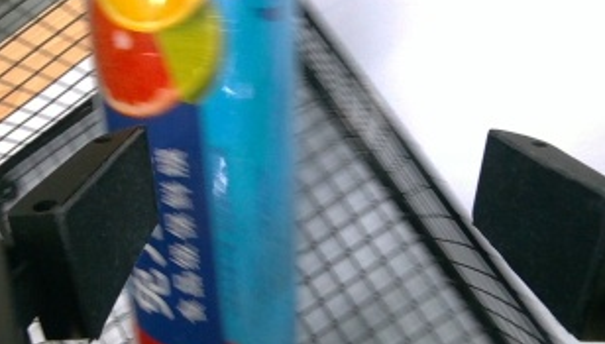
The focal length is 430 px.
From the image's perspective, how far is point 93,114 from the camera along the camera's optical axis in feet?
0.821

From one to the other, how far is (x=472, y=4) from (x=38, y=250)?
23.6 cm

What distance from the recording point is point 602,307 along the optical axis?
7.4cm

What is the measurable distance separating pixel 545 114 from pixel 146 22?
19.7 cm

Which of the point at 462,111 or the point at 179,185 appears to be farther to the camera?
the point at 462,111

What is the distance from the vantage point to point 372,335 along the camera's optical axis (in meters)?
0.217

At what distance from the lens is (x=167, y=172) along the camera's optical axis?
127 millimetres

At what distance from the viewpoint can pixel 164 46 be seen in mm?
121

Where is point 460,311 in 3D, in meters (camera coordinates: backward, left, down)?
(-0.213, -0.078, 0.069)

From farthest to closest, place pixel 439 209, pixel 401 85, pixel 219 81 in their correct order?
1. pixel 401 85
2. pixel 439 209
3. pixel 219 81

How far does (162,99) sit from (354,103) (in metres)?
0.128

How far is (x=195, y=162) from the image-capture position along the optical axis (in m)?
0.126

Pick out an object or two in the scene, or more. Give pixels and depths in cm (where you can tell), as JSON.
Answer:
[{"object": "can", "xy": [205, 154], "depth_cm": 12.5}, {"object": "basket mesh", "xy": [382, 282]}]

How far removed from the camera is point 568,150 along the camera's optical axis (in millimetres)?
218

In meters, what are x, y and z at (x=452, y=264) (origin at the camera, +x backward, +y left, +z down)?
(-0.217, -0.075, 0.046)

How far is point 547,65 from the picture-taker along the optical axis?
0.224 meters

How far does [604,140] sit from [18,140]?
323 millimetres

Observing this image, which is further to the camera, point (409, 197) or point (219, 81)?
point (409, 197)
